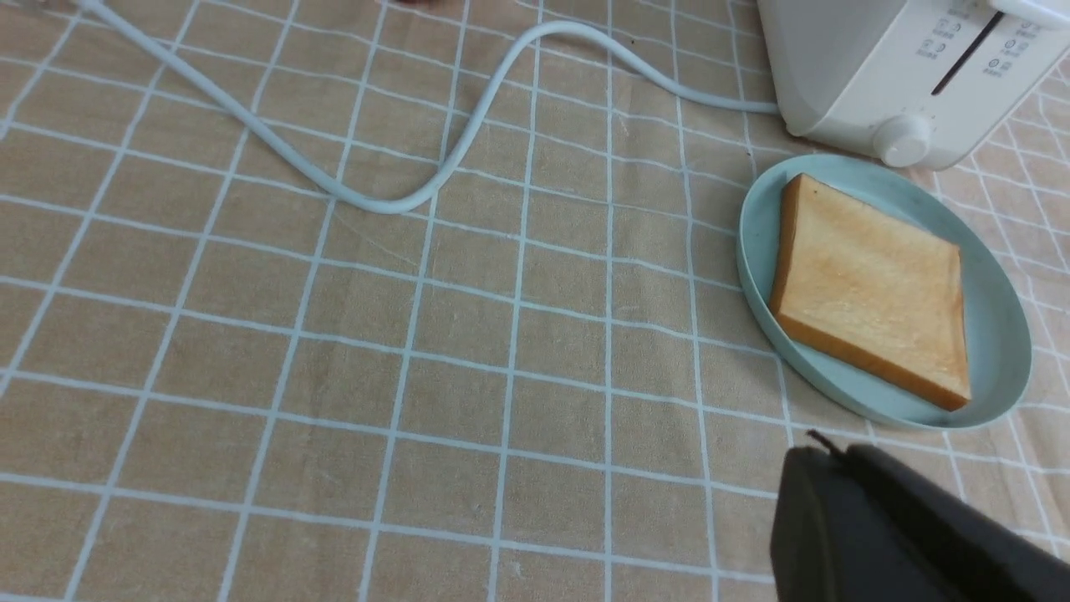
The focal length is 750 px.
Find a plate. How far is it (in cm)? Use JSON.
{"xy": [1000, 334], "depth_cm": 44.0}
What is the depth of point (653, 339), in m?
0.390
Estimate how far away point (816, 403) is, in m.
0.392
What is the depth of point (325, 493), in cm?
29.1
